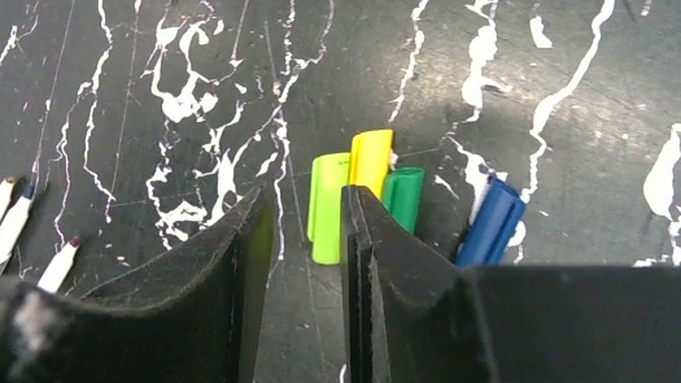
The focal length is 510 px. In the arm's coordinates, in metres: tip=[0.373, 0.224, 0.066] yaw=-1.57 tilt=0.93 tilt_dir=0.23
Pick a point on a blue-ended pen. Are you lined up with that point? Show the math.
Blue-ended pen: pixel (492, 230)
Going straight down, the gripper lands at: (338, 184)
Gap right in the picture ≈ 0.054 m
Gap up in the picture ≈ -0.015 m
Picture right, in the arm's axes = (cos(yaw), sin(yaw)) = (cos(-1.57), sin(-1.57)) = (0.001, -1.000)
Picture up, in the arm's axes = (-sin(yaw), cos(yaw)) = (1.000, 0.001)
Move = gap right × picture right + gap up × picture up = 0.054 × (0.001, -1.000) + (-0.015) × (1.000, 0.001) = (-0.015, -0.054) m
Target = tip + move = (0.373, 0.224) + (-0.015, -0.054) = (0.358, 0.170) m
Length of the move = √((-0.015)² + (-0.054)²) = 0.056 m
Lined up (within 0.02 m)? 0.056 ≥ 0.02, so no
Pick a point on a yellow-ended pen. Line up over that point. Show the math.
Yellow-ended pen: pixel (371, 152)
Going straight down, the gripper lands at: (338, 184)
Gap right in the picture ≈ 0.013 m
Gap up in the picture ≈ 0.012 m
Picture right, in the arm's axes = (cos(yaw), sin(yaw)) = (cos(-1.57), sin(-1.57)) = (0.001, -1.000)
Picture up, in the arm's axes = (-sin(yaw), cos(yaw)) = (1.000, 0.001)
Move = gap right × picture right + gap up × picture up = 0.013 × (0.001, -1.000) + 0.012 × (1.000, 0.001) = (0.012, -0.013) m
Target = tip + move = (0.373, 0.224) + (0.012, -0.013) = (0.385, 0.211) m
Length of the move = √(0.012² + (-0.013)²) = 0.018 m
Lined up already (within 0.02 m)? 0.018 < 0.02, so yes
